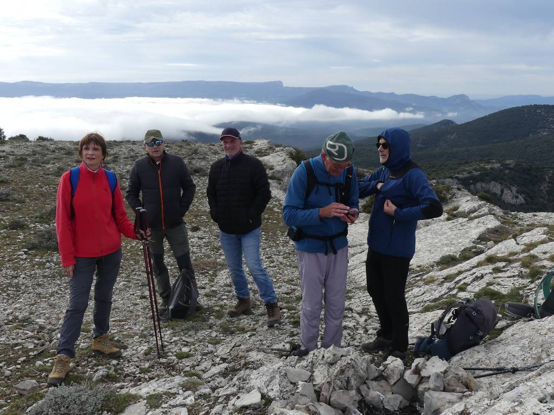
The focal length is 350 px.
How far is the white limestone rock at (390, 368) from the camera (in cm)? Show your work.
Edges: (402, 360), (384, 378)
Physical span ≈ 26.4 cm
Span in pixels = √((402 − 384)² + (378 − 360)²) = 25 px
Depth = focal length × physical span ÷ span in pixels = 350 × 26.4 ÷ 25 = 369.6 cm
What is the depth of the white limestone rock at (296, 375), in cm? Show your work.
Edges: (285, 372), (311, 376)
Physical span ≈ 28.6 cm
Span in pixels = √((311 − 285)² + (376 − 372)²) = 26 px
Depth = focal length × physical span ÷ span in pixels = 350 × 28.6 ÷ 26 = 385.0 cm
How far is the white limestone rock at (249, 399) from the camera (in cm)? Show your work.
Edges: (236, 407), (260, 393)
Physical span ≈ 30.0 cm
Span in pixels = √((260 − 236)² + (407 − 393)²) = 28 px
Depth = focal length × physical span ÷ span in pixels = 350 × 30.0 ÷ 28 = 375.0 cm
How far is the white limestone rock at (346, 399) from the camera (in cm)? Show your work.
Edges: (329, 399), (359, 399)
Physical span ≈ 29.2 cm
Span in pixels = 359 − 329 = 30 px
Depth = focal length × physical span ÷ span in pixels = 350 × 29.2 ÷ 30 = 340.7 cm
